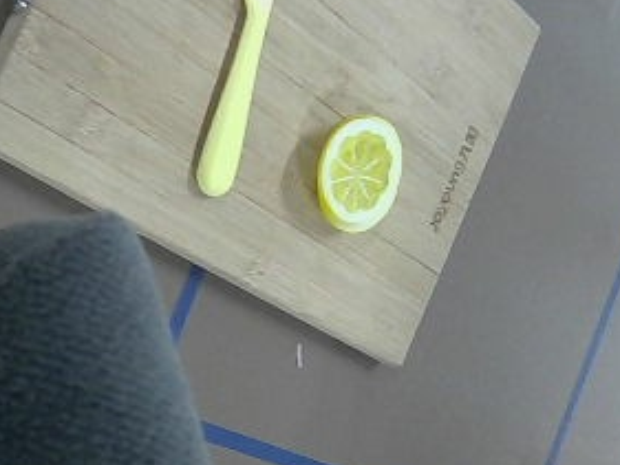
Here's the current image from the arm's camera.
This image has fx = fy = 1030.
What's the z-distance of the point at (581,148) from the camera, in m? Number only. 0.778
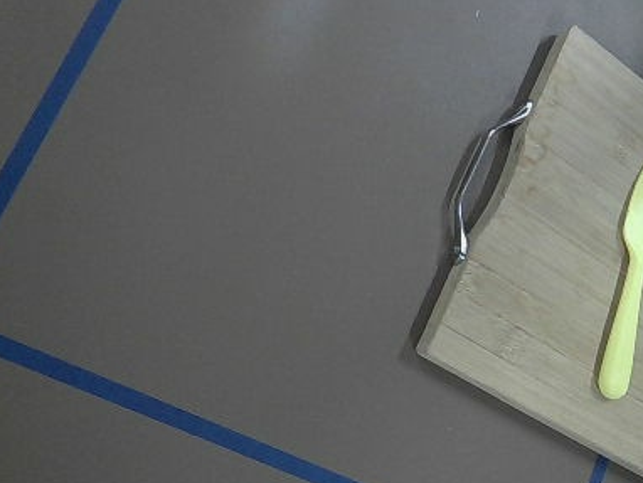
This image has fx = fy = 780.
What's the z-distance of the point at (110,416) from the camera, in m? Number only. 0.408
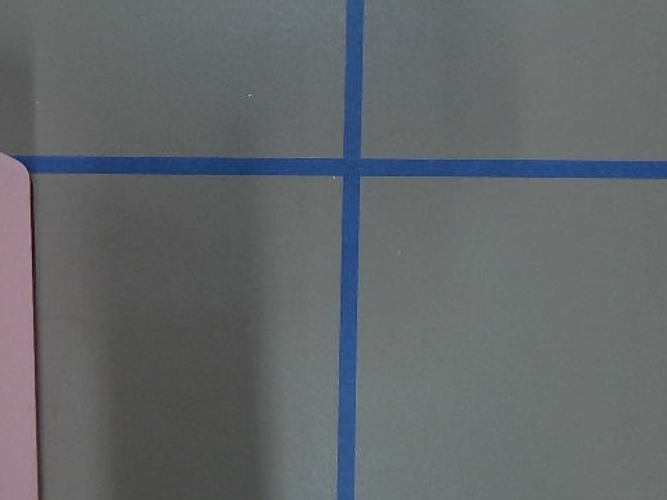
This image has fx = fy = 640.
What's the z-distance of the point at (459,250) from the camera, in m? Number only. 0.373
